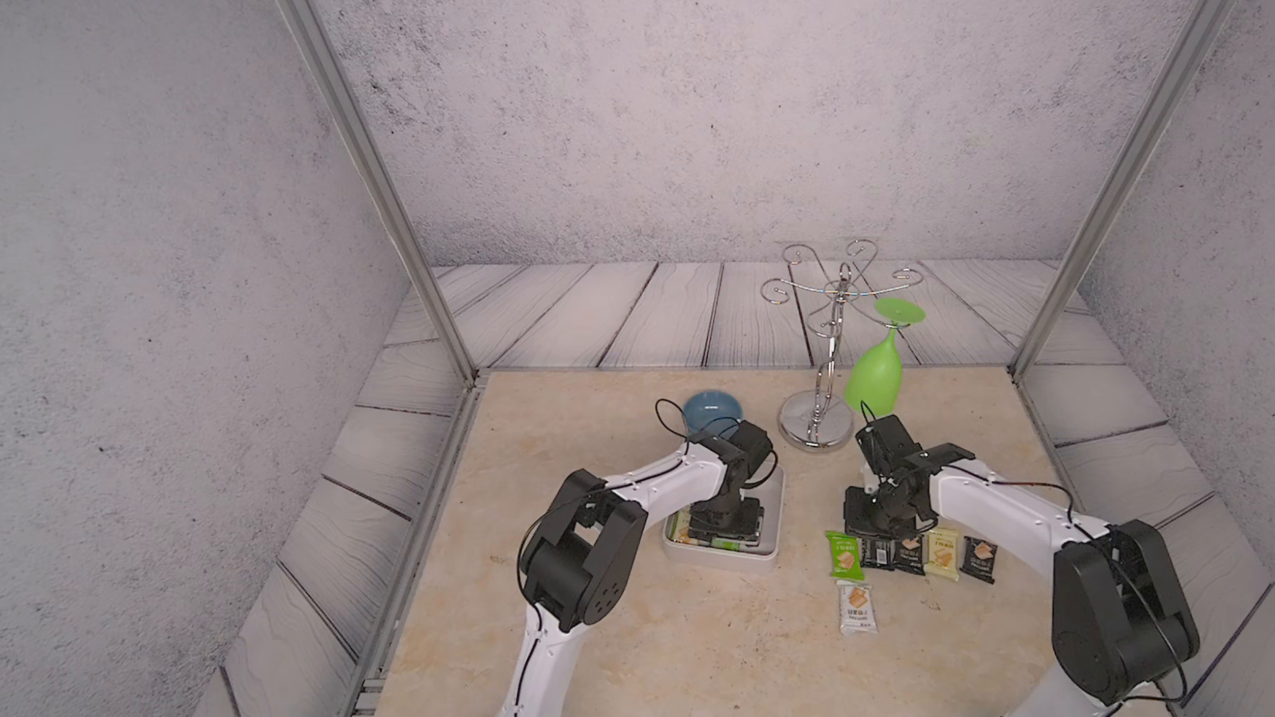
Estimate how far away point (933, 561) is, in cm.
93.6
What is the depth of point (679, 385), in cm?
122.5
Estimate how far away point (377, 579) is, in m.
0.952
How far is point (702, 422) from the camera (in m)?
1.136
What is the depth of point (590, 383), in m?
1.230
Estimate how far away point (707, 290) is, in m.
1.127
